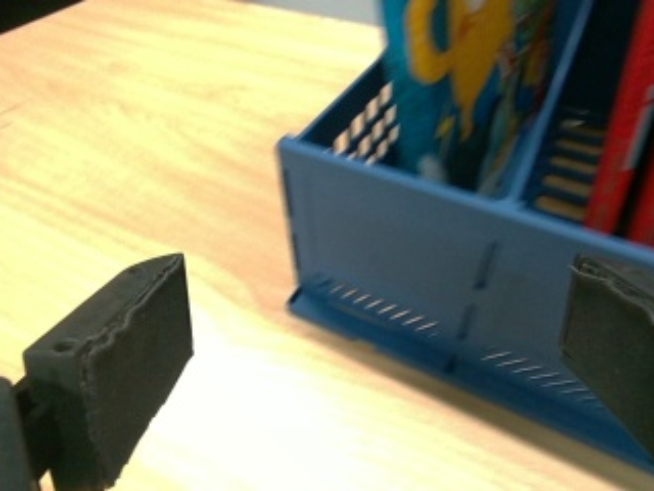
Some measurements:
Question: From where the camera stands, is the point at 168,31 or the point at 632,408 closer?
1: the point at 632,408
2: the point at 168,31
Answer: 1

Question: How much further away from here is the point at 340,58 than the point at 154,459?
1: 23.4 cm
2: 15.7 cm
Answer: 1

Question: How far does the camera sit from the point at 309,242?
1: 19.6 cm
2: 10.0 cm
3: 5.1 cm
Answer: 1

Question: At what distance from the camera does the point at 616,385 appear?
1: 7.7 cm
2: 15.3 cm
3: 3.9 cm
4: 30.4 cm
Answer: 1

